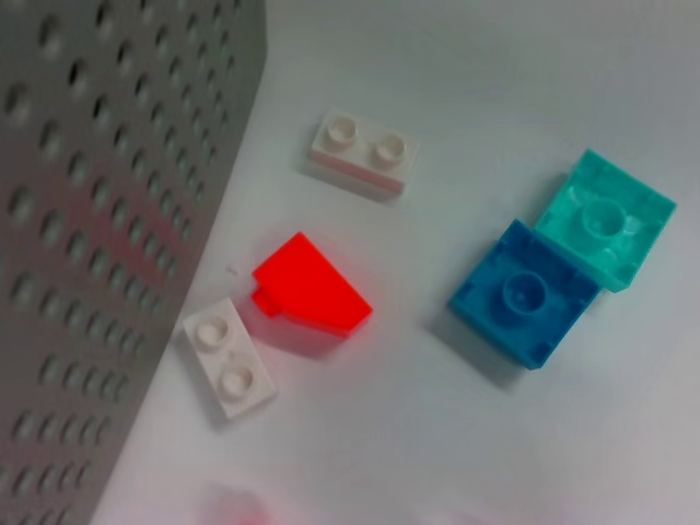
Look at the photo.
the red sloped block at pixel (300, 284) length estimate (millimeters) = 30
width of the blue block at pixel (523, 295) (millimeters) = 31
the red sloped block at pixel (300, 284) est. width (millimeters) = 19
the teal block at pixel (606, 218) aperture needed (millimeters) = 31
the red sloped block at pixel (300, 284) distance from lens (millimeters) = 190
